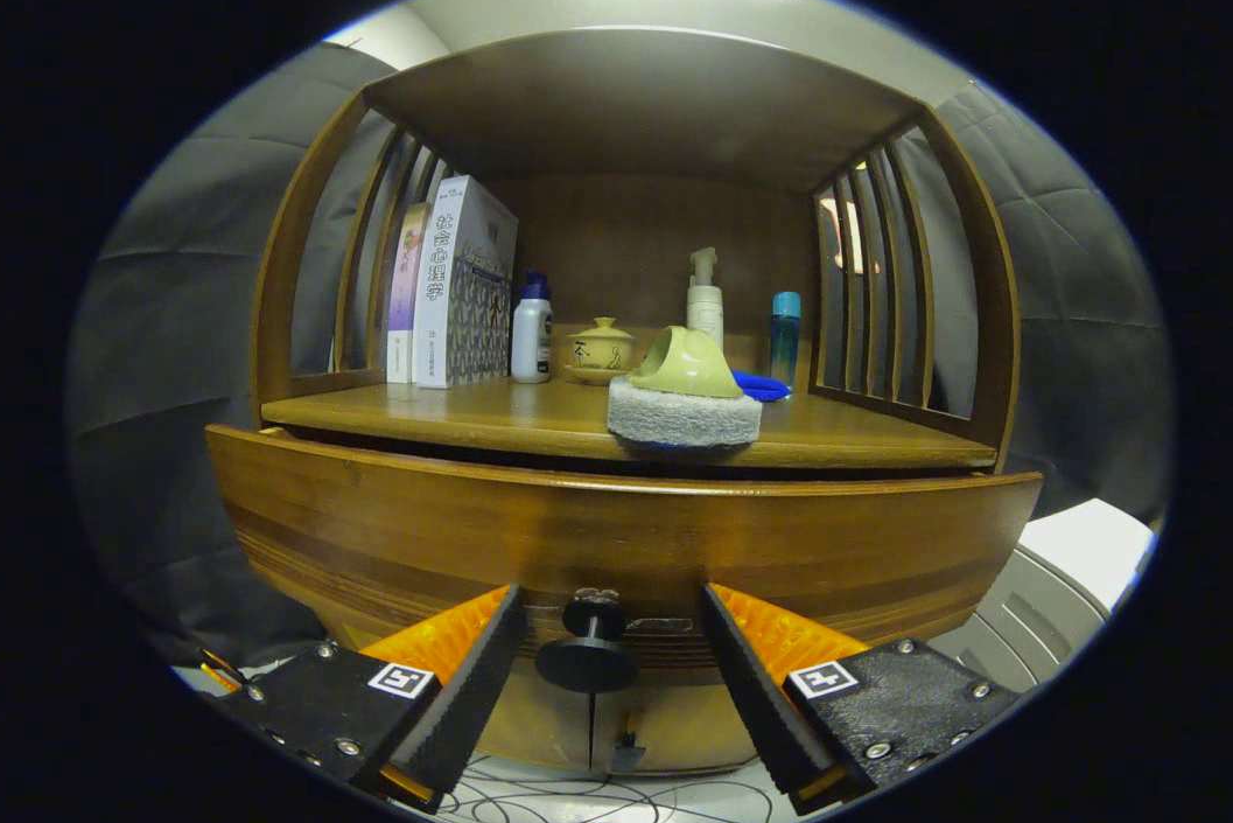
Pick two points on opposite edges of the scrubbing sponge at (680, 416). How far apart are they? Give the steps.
True span ~ 7.1 cm
Edge pixels: (608, 405), (759, 429)
Span in pixels = sqrt((759 - 608)**2 + (429 - 405)**2) = 153 px
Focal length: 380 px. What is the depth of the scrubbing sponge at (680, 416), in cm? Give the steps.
Depth = focal length * true span / span in pixels = 380 * 7.1 / 153 = 17.6 cm
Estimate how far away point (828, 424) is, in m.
0.243
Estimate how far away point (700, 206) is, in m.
0.452
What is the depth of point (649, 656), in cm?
14.6
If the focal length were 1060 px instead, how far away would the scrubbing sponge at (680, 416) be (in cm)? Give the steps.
Depth = focal length * true span / span in pixels = 1060 * 7.1 / 153 = 49.2 cm
